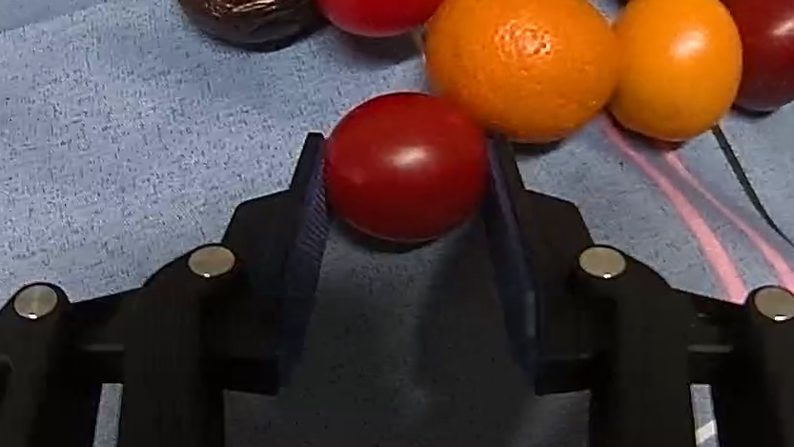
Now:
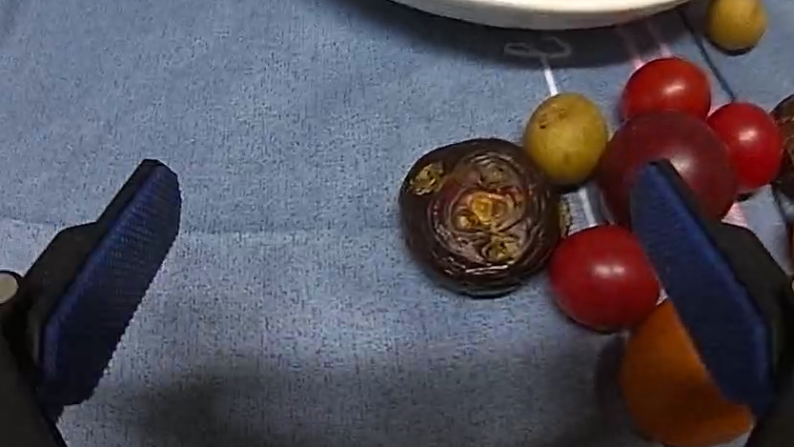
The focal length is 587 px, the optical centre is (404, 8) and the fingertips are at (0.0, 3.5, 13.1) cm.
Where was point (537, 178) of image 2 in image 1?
out of view
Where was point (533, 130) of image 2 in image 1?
out of view
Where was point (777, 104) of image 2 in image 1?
out of view
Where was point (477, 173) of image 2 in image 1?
out of view
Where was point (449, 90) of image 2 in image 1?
out of view
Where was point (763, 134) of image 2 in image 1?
out of view
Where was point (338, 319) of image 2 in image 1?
[121, 90]
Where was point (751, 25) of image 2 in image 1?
out of view
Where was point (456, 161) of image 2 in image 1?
out of view
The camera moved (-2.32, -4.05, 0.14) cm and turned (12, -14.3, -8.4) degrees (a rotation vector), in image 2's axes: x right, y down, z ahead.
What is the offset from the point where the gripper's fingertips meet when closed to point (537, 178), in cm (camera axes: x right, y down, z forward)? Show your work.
In image 1: out of view, so can't triangulate
Estimated depth ≈ 14.9 cm
Right of the camera ≈ 3.5 cm
Down from the camera ≈ 4.5 cm
From the fingertips = (right, down, depth) - fingertips = (3.5, 4.5, 14.9) - (0.0, 3.5, 13.1) = (3.5, 1.0, 1.8) cm
If I closed now, would that point be between the fingertips? maybe
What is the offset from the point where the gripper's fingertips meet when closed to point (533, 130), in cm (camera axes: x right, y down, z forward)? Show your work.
In image 1: out of view, so can't triangulate
Estimated depth ≈ 16.6 cm
Right of the camera ≈ 3.8 cm
Down from the camera ≈ 3.6 cm
From the fingertips = (right, down, depth) - fingertips = (3.8, 3.6, 16.6) - (0.0, 3.5, 13.1) = (3.8, 0.1, 3.5) cm
If I closed now, would that point be between the fingertips? no
